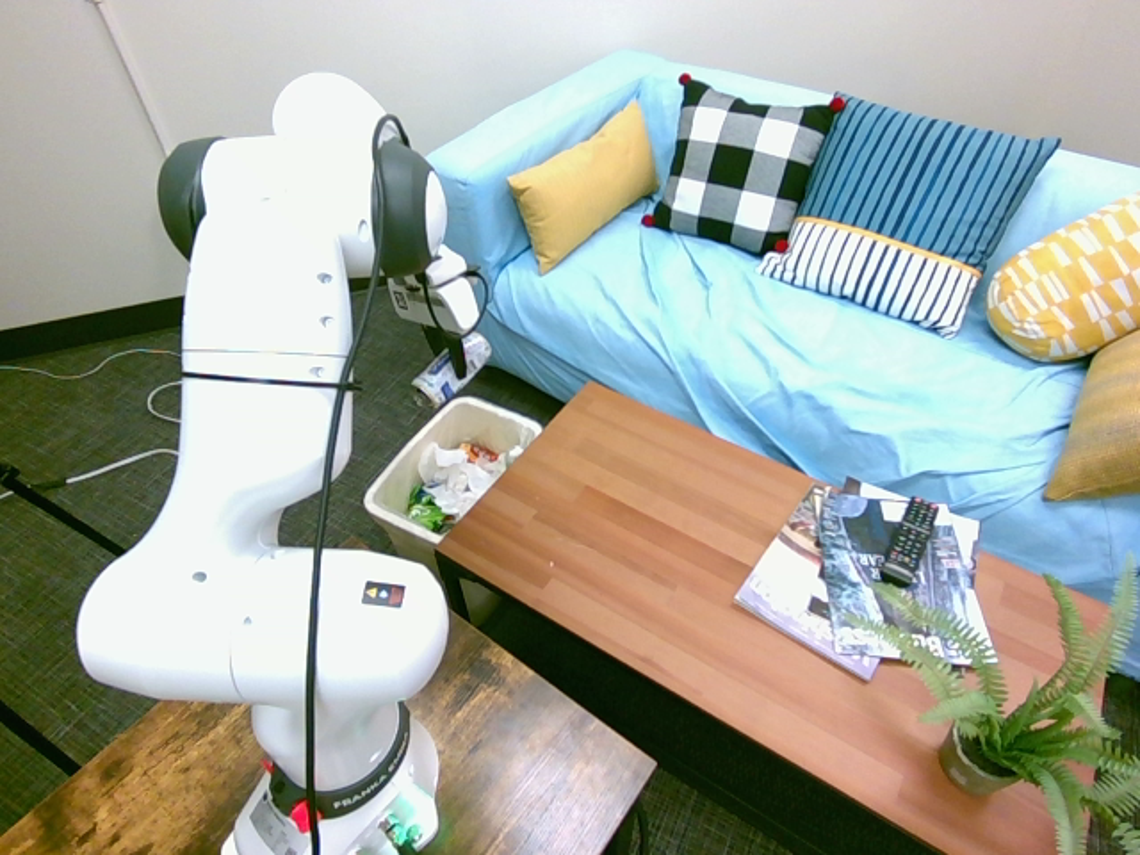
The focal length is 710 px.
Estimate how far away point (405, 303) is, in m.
1.137
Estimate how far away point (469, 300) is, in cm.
104.1
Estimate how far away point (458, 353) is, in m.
1.135
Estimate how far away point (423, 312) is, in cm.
110.8
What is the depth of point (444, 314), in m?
1.059
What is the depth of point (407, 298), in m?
1.123
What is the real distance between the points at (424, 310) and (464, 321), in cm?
9.5
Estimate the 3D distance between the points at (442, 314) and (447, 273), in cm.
7.1
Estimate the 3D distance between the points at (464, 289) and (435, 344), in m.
0.152
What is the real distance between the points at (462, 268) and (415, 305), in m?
0.123
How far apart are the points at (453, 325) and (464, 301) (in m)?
0.042
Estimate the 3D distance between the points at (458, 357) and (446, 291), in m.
0.144
